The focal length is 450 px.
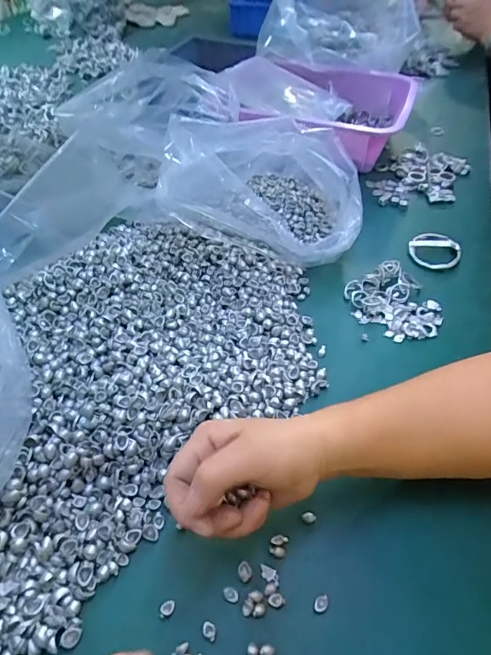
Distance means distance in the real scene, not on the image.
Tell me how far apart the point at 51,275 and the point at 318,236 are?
0.298 metres

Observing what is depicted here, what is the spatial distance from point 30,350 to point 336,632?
1.078ft

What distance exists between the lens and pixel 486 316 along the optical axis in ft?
1.565

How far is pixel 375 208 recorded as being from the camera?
23.68 inches

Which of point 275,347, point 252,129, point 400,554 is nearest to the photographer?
point 400,554

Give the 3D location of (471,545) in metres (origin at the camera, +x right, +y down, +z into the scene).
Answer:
(0.160, 0.154, 0.319)

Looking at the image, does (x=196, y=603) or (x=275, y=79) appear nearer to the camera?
(x=196, y=603)

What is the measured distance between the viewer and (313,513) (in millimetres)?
341

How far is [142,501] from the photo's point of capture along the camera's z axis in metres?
0.347

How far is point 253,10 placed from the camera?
0.963 metres

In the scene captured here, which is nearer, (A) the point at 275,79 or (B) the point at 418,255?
(B) the point at 418,255

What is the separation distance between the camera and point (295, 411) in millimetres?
402

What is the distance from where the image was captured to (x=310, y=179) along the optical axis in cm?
56.9

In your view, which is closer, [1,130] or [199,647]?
[199,647]

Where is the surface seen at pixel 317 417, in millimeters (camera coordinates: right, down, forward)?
(49, 62, 308)

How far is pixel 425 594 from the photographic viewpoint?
0.302 m

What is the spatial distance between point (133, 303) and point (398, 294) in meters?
0.282

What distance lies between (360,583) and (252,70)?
0.711 m

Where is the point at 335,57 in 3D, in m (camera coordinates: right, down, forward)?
(0.138, -0.416, 0.696)

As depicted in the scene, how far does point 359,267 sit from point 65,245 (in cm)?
33.3

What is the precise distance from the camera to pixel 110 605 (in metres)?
0.301

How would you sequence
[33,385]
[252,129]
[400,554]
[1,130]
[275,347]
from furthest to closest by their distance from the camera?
[1,130] > [252,129] > [275,347] > [33,385] > [400,554]

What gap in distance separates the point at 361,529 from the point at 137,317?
273 millimetres
